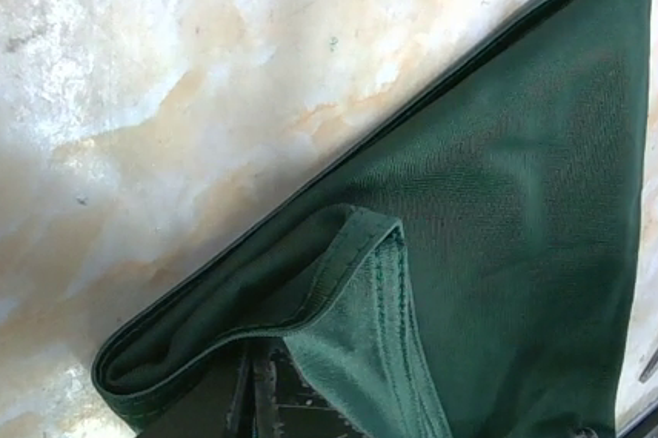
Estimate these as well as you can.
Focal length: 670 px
**Question:** how far to the cloth at (434, 274) from the fingertips
**Answer:** Estimated at 68mm.

